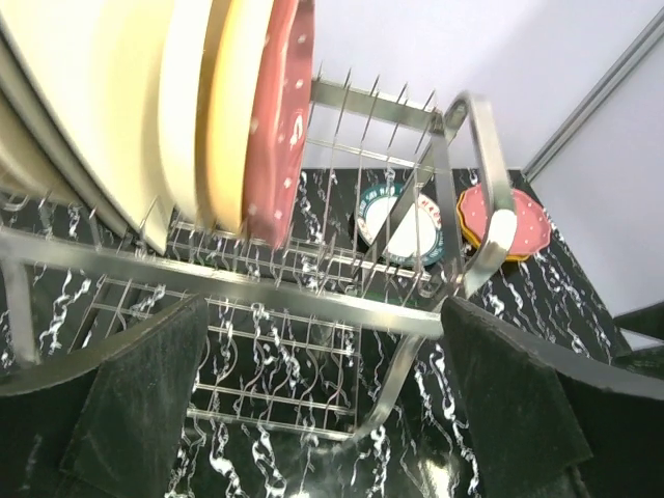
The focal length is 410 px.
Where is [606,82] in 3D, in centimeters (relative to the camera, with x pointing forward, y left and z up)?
(81.7, -55.8, 34.8)

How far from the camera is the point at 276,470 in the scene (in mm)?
533

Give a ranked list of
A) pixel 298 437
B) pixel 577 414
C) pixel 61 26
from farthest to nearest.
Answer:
pixel 298 437, pixel 61 26, pixel 577 414

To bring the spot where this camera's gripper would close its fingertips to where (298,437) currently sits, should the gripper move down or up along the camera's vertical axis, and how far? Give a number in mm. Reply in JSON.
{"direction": "down", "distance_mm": 238}

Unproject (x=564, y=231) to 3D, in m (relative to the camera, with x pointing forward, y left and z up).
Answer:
(0.952, -0.549, 0.050)

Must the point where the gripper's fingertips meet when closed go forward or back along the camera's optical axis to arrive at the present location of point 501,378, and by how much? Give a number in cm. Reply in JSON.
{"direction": "back", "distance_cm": 5.1}

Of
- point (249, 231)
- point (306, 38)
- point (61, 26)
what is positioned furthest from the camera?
point (306, 38)

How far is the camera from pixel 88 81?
0.218 m

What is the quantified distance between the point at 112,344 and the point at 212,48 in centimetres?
17.5

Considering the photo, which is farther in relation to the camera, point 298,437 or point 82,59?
point 298,437

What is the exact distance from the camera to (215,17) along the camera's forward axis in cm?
21.1

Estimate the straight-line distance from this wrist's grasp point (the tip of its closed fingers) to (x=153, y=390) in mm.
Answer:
68

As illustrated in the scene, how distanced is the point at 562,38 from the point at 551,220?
1.385ft

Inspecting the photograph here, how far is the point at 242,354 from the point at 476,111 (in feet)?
1.505

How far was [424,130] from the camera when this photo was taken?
17.52 inches

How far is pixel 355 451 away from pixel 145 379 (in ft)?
1.785

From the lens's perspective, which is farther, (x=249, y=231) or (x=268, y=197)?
(x=249, y=231)

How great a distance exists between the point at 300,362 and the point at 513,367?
556 mm

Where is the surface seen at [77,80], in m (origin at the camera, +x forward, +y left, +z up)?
(0.209, 0.134, 0.090)

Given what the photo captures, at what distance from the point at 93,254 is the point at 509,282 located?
2.476 ft

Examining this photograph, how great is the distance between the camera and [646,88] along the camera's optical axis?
0.763 m

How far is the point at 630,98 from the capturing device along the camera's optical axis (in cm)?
79.2

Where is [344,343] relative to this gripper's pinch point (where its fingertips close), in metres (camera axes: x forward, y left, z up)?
(0.507, -0.020, -0.128)

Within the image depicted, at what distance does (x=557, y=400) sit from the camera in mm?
74

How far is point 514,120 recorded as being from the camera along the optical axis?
0.874 m

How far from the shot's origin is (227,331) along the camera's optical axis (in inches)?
24.45

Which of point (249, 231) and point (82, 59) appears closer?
point (82, 59)
